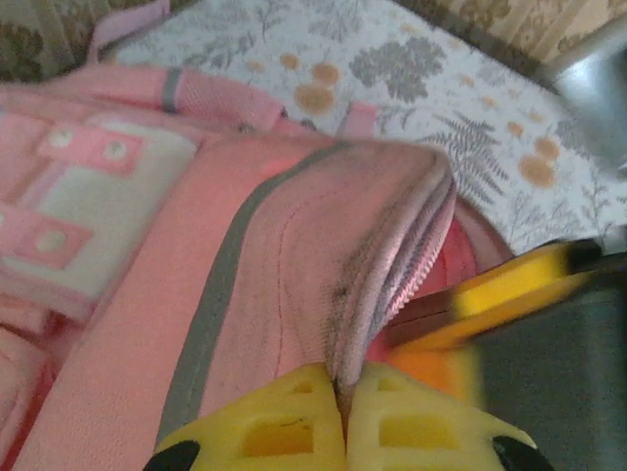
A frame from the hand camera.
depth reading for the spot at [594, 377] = 0.103m.
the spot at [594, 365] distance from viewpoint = 0.103m.
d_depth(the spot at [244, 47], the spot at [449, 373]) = 0.344m.
